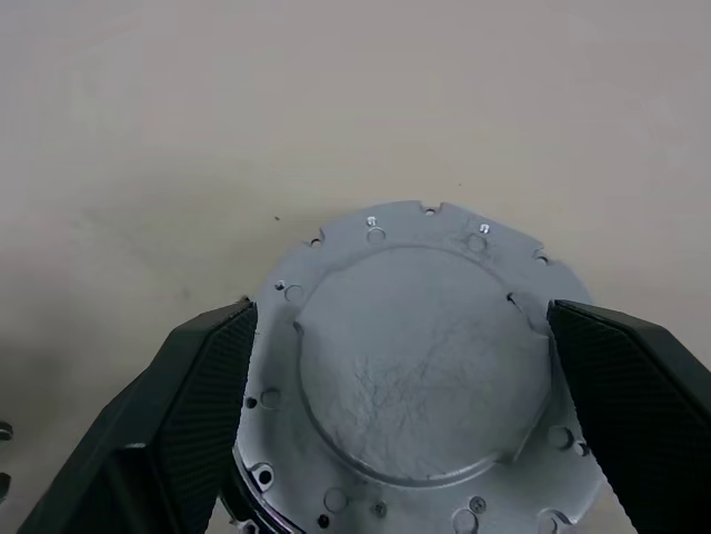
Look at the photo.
### How wide is the central hub located at (x=426, y=369) from the gripper's point of view? Tell me briefly.
2.2 in wide.

### how far apart the round silvery-grey metal disc located at (x=408, y=399) and the central hub located at (x=426, y=369)
Tell me briefly.
0.3 in

### Checking: how far is the round silvery-grey metal disc located at (x=408, y=399) from my camera right now? Tell me briefly.
Roughly 3.6 in.

